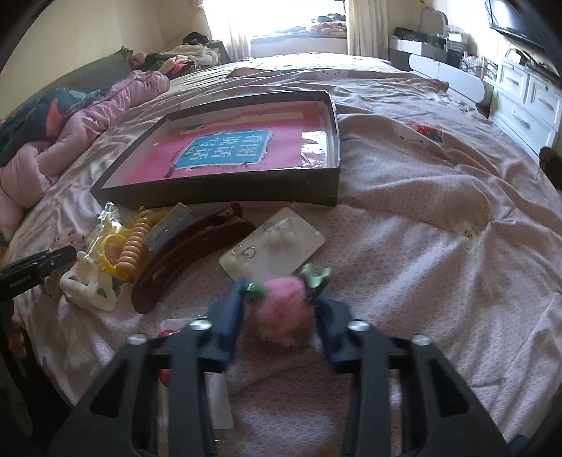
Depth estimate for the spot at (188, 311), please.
12.4 centimetres
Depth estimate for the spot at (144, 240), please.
14.1 centimetres
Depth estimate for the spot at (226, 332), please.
7.4 centimetres
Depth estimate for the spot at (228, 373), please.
9.2 centimetres
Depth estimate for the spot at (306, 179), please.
15.5 centimetres
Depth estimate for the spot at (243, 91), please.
44.8 centimetres
